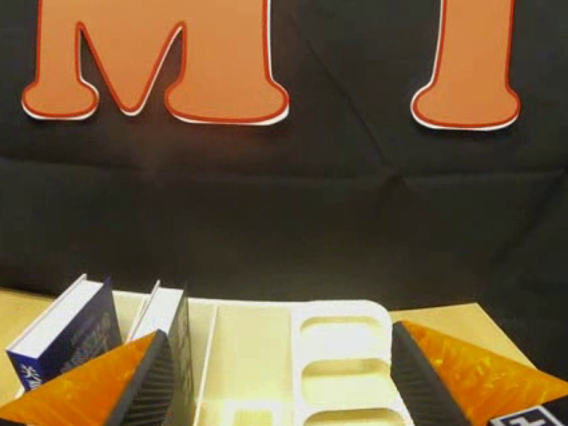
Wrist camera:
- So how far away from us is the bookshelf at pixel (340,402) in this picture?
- roughly 349 millimetres
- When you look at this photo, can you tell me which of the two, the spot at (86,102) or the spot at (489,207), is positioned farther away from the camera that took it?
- the spot at (489,207)
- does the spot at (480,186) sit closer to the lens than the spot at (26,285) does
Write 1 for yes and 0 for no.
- 1
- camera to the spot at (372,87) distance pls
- roughly 496 millimetres
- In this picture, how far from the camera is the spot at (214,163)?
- roughly 545 millimetres
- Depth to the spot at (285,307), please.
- roughly 468 millimetres
